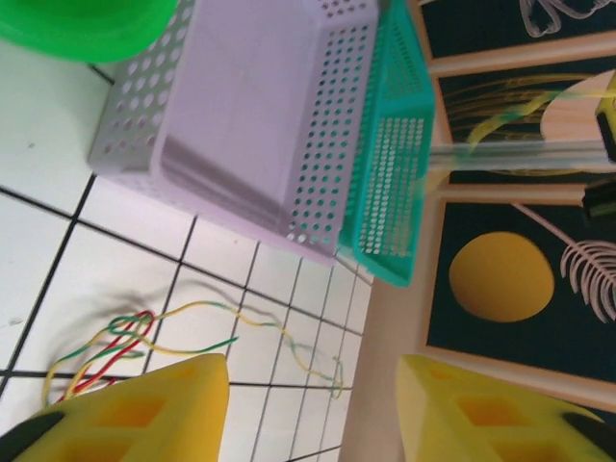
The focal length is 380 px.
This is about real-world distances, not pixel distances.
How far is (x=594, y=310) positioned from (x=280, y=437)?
22.11 inches

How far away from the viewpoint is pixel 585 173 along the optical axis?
720 millimetres

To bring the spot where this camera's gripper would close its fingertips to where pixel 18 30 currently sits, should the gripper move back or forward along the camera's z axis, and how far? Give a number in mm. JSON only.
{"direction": "forward", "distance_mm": 44}

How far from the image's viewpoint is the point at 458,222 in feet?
2.62

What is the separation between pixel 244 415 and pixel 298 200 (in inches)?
10.06

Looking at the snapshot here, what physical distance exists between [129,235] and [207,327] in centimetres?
12.7

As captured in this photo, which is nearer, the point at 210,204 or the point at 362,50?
the point at 210,204

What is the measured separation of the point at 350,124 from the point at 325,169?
6.1 centimetres

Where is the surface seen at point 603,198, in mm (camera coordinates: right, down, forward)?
(211, -24, 268)

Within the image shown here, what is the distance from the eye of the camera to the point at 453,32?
0.56 m

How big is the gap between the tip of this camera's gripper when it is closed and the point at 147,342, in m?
0.22

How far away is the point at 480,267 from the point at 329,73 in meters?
0.49

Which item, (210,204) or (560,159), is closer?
(210,204)

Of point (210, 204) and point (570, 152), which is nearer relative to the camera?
point (210, 204)

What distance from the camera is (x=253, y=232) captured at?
11.47 inches

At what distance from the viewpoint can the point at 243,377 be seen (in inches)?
16.72

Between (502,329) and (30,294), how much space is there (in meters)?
0.72

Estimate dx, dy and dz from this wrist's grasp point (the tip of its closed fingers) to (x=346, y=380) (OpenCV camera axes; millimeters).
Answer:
(73, 233, 595)

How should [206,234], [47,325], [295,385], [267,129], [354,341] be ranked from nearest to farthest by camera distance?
1. [47,325]
2. [206,234]
3. [267,129]
4. [295,385]
5. [354,341]

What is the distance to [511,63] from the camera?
58.7 centimetres

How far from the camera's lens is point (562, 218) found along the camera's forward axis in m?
0.71

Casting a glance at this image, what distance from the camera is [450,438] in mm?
61

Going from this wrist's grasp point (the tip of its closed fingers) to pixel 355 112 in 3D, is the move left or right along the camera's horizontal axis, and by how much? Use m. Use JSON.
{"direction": "right", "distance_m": 0.057}

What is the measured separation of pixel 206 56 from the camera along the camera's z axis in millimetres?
340

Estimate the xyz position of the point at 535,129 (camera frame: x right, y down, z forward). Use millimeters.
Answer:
(436, -197, 717)

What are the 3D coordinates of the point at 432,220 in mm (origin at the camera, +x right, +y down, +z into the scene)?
(274, -27, 824)

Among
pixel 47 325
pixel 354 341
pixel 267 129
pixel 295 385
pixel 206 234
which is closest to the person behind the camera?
pixel 47 325
